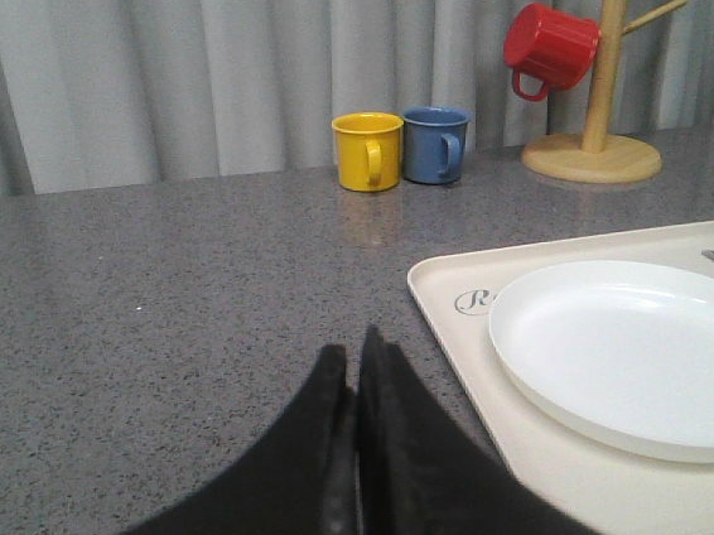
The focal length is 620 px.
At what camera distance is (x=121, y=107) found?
657 mm

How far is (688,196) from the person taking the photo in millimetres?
611

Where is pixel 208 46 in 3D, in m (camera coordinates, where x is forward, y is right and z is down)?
(0.648, -0.156, -0.233)

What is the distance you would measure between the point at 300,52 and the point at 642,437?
537 mm

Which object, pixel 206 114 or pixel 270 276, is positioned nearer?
pixel 270 276

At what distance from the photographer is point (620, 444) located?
1.019 feet

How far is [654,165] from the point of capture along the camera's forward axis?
0.67 metres

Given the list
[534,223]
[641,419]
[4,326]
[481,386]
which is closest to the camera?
[641,419]

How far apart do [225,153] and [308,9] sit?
183 mm

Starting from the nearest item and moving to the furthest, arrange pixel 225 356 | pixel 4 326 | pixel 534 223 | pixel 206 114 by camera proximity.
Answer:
pixel 225 356 < pixel 4 326 < pixel 534 223 < pixel 206 114

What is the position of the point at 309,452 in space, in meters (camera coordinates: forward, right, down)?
(0.080, -0.006, 0.024)

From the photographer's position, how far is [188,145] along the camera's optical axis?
2.312 feet

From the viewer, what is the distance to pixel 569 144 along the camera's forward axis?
734 millimetres

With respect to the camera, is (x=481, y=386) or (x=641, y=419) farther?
(x=481, y=386)

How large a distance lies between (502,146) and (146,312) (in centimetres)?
49.9

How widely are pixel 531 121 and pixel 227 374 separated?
54.3 centimetres

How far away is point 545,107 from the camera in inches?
30.27

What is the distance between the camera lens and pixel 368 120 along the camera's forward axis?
0.68 m

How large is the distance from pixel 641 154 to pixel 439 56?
25.4 centimetres

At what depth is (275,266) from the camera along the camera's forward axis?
51.3cm

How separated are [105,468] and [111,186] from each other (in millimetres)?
443

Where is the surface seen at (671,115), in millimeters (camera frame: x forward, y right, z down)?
(809, 414, -200)
